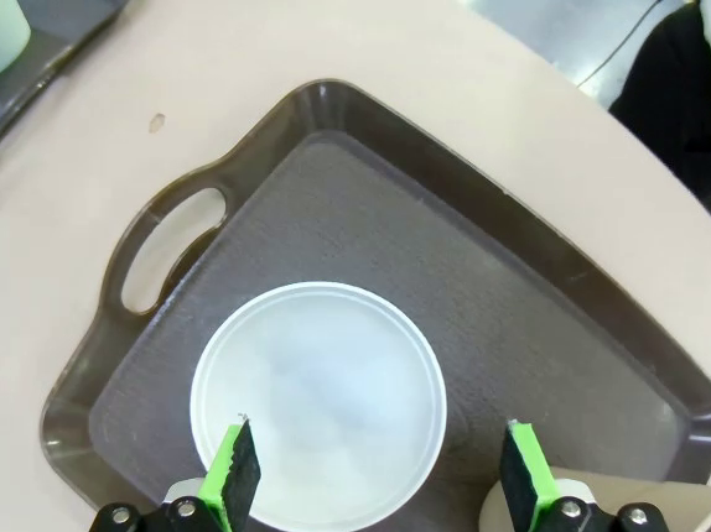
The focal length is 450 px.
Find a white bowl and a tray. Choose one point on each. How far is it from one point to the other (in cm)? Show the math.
White bowl: at (335, 377), depth ≈ 23.3 cm
Tray: at (340, 192), depth ≈ 26.4 cm
Gap across the image ≈ 10.6 cm
Depth gap = 26.4 - 23.3 = 3.1 cm
Straight-line distance = √(gap across the image² + depth gap²) = √(10.6² + 3.1²) = 11.0 cm
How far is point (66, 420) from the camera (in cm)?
21.0
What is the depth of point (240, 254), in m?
0.251
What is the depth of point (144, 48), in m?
0.264
